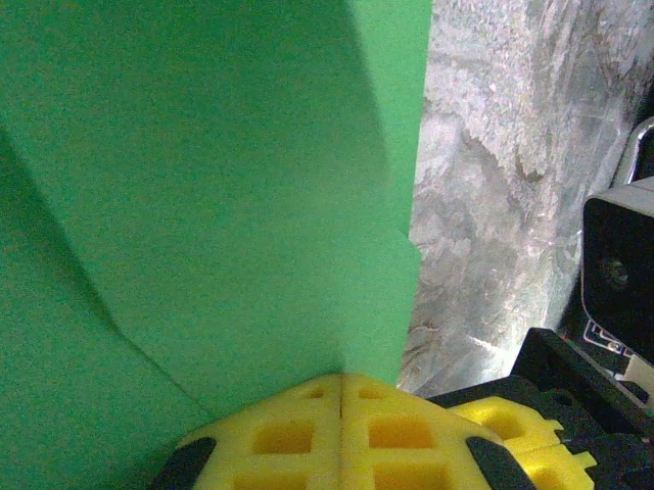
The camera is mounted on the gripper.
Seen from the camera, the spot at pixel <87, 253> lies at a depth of 4.4 centimetres.
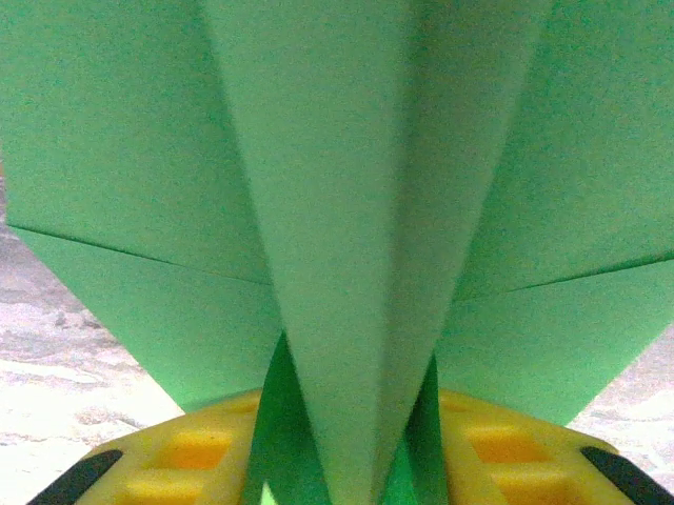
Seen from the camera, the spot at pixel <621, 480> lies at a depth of 5.6 centimetres.
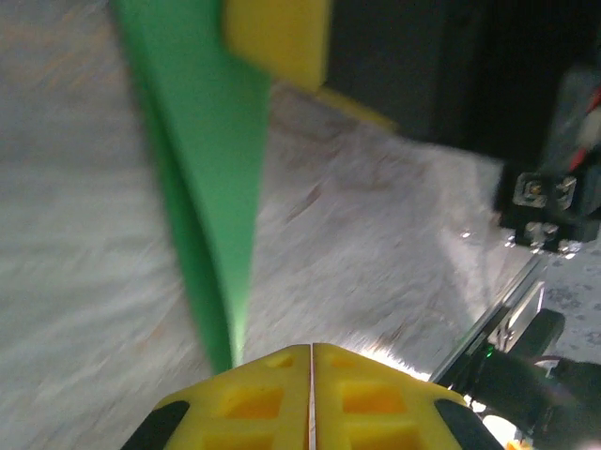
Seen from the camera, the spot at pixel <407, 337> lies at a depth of 26.8 centimetres.
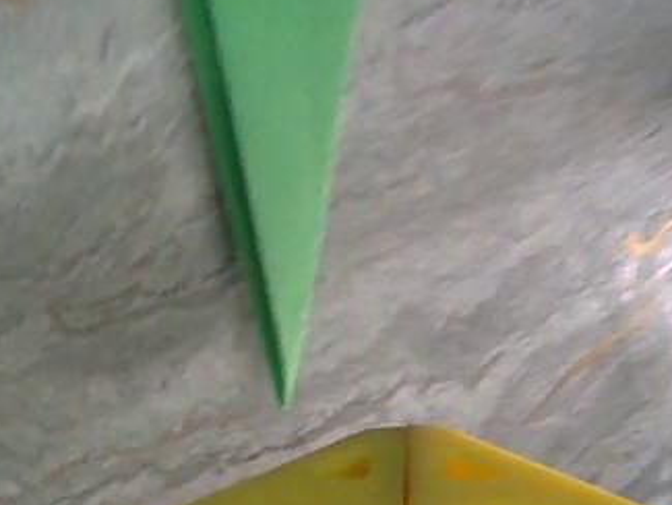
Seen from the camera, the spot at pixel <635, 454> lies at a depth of 18.6 centimetres.
